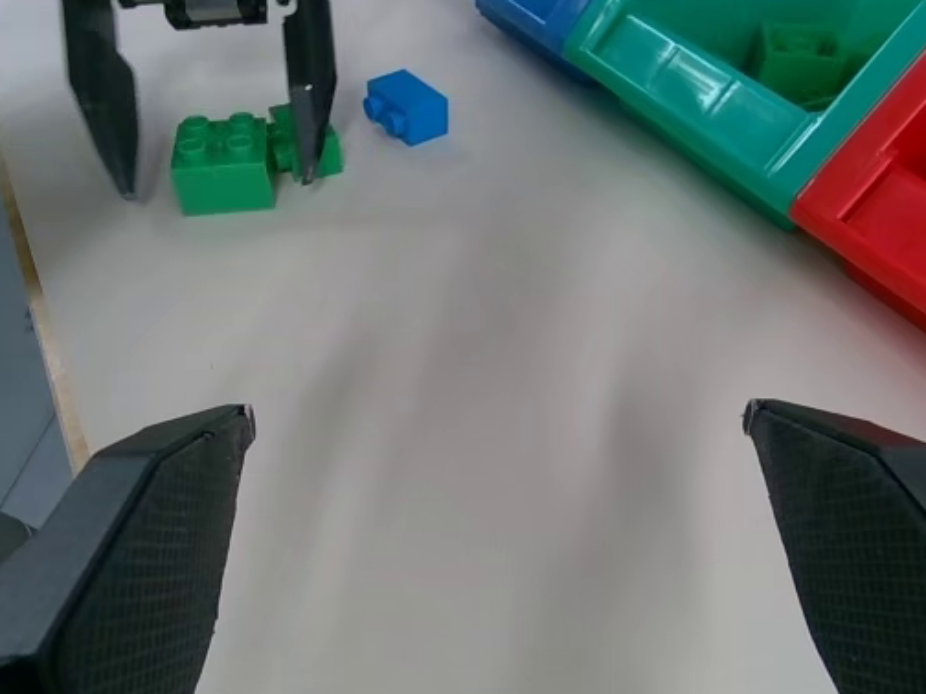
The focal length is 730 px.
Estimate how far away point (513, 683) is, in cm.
14.6
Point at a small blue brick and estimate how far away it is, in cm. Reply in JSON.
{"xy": [405, 109], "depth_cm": 27.6}
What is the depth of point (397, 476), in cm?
17.9
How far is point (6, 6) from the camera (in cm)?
35.9
